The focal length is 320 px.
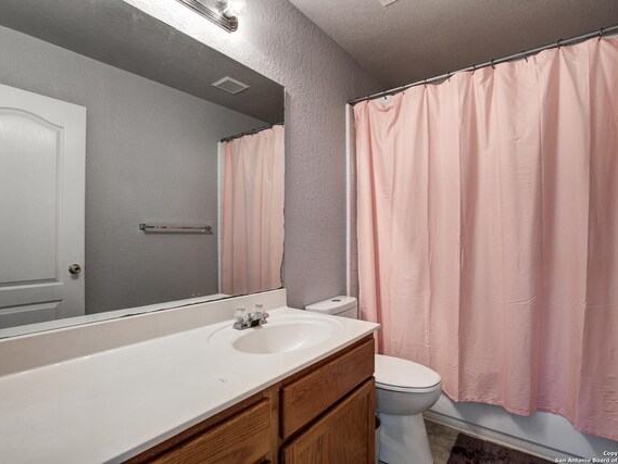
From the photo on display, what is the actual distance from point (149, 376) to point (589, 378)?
5.81 ft

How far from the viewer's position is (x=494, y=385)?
5.44 ft

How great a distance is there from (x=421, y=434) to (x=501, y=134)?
1499 millimetres

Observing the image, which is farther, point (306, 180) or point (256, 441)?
point (306, 180)

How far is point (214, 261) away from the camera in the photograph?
131 centimetres

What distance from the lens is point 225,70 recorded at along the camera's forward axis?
53.0 inches

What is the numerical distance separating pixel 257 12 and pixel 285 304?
140 cm

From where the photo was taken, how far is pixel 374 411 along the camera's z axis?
1272 mm

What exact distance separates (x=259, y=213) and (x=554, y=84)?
150 cm

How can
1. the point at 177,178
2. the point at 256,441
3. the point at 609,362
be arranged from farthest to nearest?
the point at 609,362 > the point at 177,178 > the point at 256,441

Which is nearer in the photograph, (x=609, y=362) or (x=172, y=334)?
(x=172, y=334)

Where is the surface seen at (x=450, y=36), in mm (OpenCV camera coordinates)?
(865, -1201, 1987)

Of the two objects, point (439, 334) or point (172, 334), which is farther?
point (439, 334)

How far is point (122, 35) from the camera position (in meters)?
1.04

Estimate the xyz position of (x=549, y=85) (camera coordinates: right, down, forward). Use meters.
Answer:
(1.11, -0.68, 1.51)

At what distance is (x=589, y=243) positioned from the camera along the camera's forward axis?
142cm

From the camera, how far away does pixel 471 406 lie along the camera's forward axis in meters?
1.77

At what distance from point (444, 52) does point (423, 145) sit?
2.71 ft

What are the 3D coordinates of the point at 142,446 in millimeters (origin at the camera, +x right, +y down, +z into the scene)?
(-282, 363, 536)

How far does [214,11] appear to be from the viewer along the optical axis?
1268mm

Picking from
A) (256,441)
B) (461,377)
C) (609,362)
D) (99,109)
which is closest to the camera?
(256,441)

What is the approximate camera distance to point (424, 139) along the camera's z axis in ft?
6.00

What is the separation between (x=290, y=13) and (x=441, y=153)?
110 centimetres
